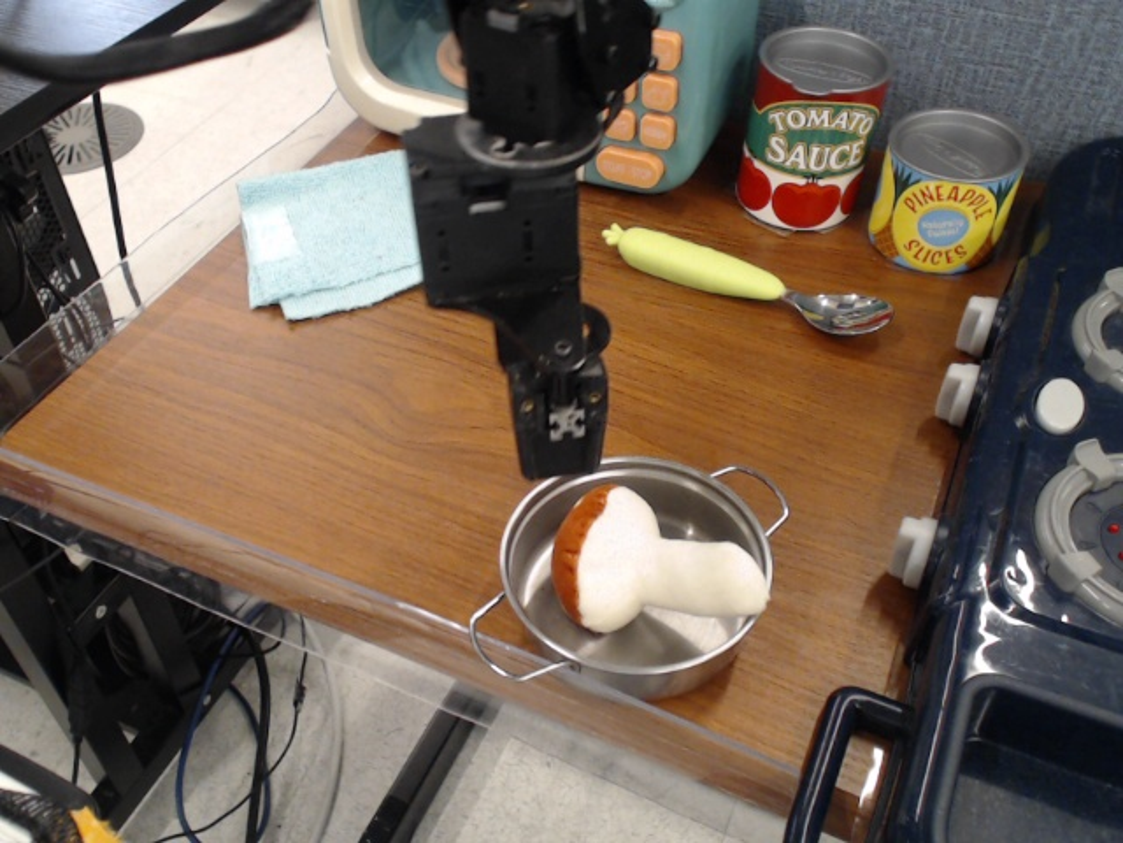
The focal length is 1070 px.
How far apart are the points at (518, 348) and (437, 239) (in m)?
0.09
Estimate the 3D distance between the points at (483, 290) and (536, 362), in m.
0.03
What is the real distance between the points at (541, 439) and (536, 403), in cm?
2.6
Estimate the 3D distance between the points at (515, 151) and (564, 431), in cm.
8.0
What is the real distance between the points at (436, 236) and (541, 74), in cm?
5.5
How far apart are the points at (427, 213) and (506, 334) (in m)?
0.09
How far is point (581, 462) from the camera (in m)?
0.34
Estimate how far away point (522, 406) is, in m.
0.31
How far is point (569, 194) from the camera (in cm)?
29.7
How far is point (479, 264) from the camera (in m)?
0.31
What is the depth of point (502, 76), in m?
0.28
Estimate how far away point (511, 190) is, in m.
0.29
